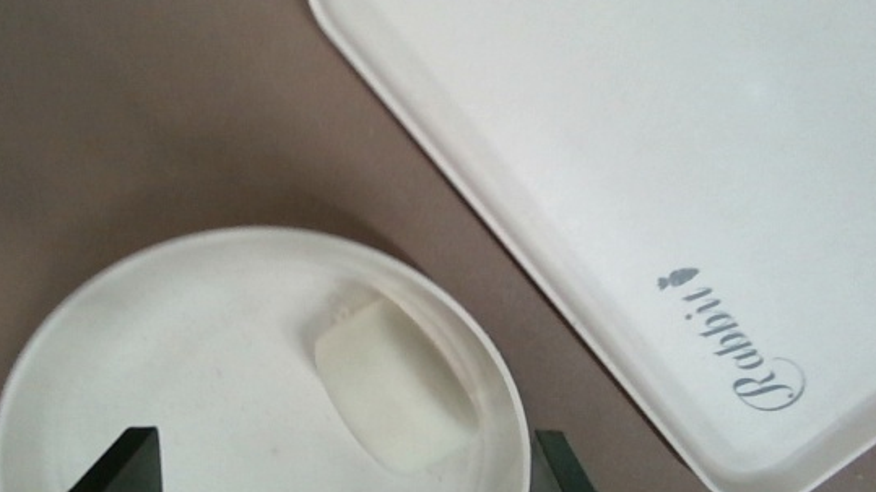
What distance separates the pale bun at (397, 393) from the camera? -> 229 millimetres
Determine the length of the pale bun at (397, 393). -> 62 millimetres
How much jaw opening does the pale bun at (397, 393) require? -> 44 millimetres
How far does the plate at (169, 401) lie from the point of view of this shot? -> 247 millimetres
